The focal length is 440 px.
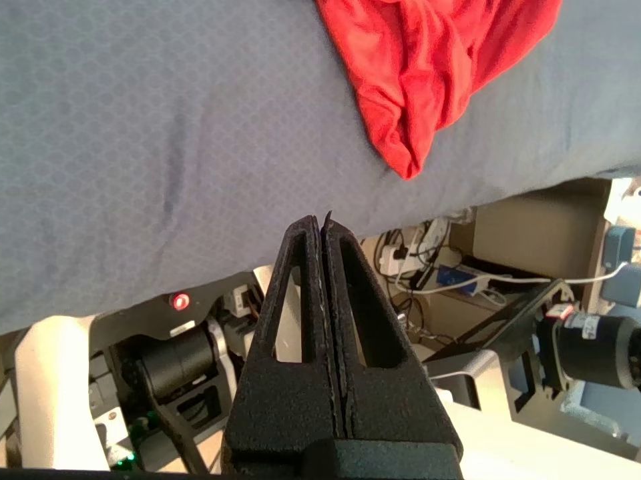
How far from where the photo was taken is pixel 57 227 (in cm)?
19.8

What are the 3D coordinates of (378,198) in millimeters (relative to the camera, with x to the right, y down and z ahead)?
(48, -36, 378)

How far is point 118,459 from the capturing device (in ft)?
2.079

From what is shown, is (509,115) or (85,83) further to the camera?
(509,115)

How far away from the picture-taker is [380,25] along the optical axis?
0.298 metres

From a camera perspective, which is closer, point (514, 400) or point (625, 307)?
point (514, 400)

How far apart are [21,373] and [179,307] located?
21.5 cm

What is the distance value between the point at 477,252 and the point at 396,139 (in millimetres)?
1218

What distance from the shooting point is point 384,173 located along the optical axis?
0.368m

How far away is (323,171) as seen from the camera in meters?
0.322

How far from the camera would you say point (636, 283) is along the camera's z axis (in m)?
1.199

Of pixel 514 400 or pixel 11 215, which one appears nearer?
pixel 11 215

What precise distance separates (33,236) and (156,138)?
3.01 inches

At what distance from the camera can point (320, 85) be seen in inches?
11.53

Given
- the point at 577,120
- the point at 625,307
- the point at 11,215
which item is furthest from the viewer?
the point at 625,307

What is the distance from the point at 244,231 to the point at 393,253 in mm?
1140

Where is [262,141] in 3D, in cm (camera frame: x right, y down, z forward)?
(-3.8, -6.3, 27.3)

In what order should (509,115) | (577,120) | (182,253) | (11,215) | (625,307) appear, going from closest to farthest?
(11,215)
(182,253)
(509,115)
(577,120)
(625,307)

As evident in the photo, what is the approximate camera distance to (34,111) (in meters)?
0.174

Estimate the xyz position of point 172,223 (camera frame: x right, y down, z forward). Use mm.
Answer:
(-87, -10, 248)

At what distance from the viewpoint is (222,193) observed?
0.872ft

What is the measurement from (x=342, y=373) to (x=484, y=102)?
0.416m

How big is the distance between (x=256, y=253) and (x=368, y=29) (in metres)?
0.170
